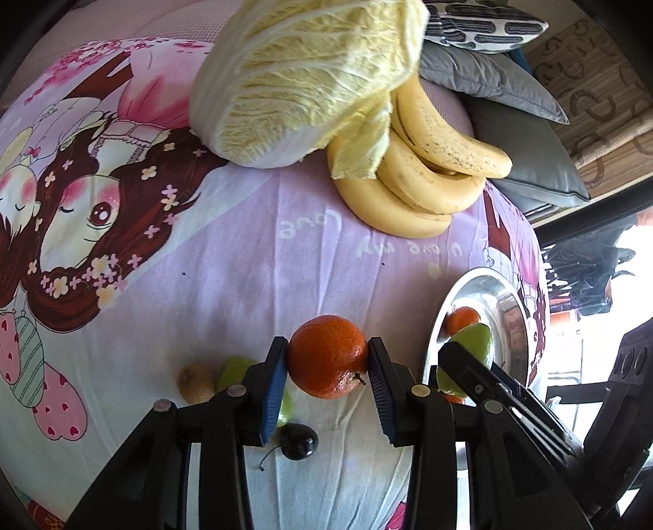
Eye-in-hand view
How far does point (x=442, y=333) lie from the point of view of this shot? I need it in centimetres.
~22 cm
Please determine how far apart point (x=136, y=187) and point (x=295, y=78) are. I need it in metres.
~0.14 m
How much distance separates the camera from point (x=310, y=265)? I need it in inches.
~7 in
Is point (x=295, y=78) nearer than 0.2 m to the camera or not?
yes
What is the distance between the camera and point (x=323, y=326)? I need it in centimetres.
~11 cm
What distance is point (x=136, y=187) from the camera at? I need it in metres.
~0.14 m
